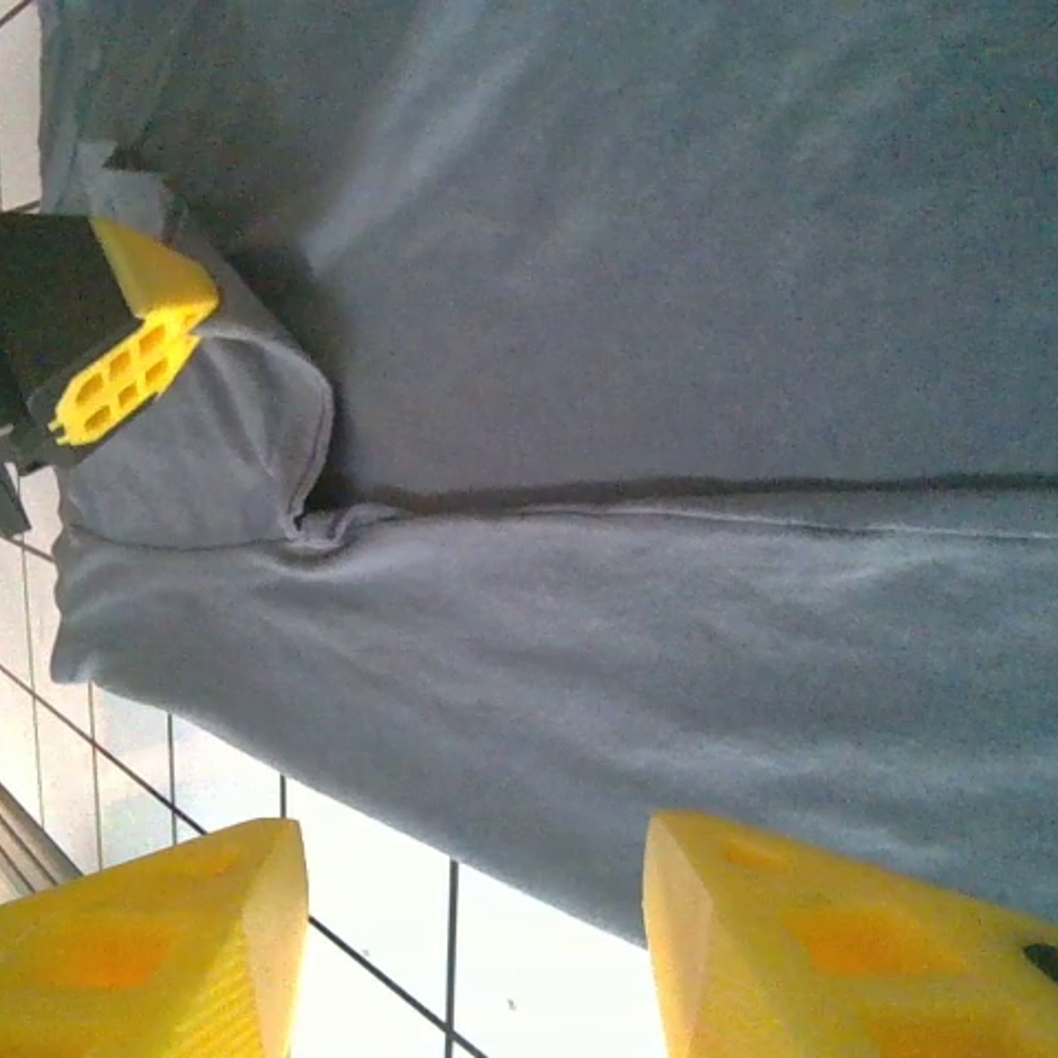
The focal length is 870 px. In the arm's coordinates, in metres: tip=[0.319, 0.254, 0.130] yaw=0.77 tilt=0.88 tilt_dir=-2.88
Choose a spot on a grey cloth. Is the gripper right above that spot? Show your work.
Grey cloth: at (836, 247)
Going straight down, the gripper lands at: (892, 674)
Error right in the picture ≈ -0.010 m
Error up in the picture ≈ 0.083 m
Picture right, in the arm's axes = (cos(yaw), sin(yaw)) = (cos(0.77), sin(0.77)) = (0.718, 0.696)
Picture up, in the arm's axes = (-sin(yaw), cos(yaw)) = (-0.696, 0.718)
Move = error right * picture right + error up * picture up = -0.010 * (0.718, 0.696) + 0.083 * (-0.696, 0.718) = (-0.065, 0.053) m
New position = tip + move = (0.319, 0.254) + (-0.065, 0.053) = (0.254, 0.307) m
Length of the move = sqrt((-0.065)^2 + 0.053^2) = 0.084 m
Lined up (within 0.02 m)? 0.084 >= 0.02, so no
